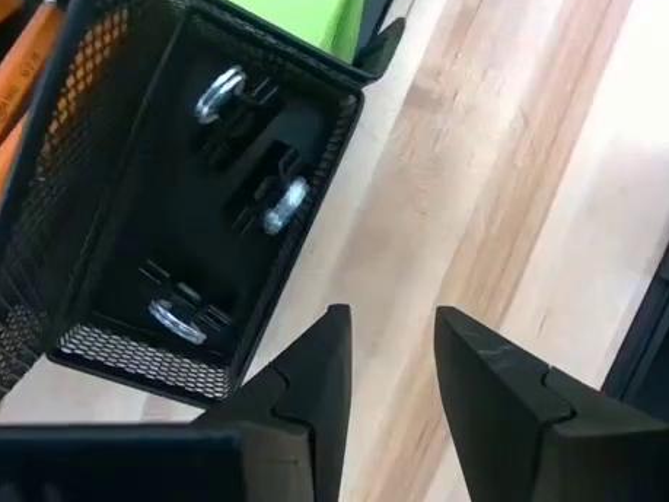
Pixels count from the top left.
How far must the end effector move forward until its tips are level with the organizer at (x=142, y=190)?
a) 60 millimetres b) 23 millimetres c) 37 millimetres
a) 60 millimetres

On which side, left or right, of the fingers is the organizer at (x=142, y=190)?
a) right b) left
b) left

